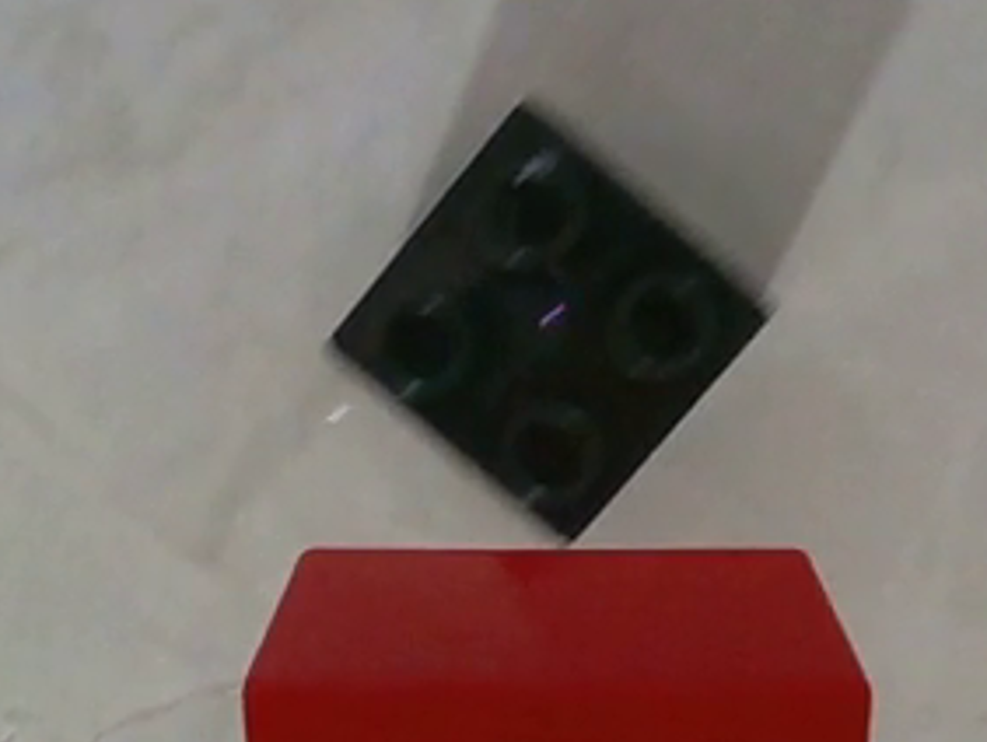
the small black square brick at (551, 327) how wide 31 mm.
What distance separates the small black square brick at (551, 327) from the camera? 132 mm.
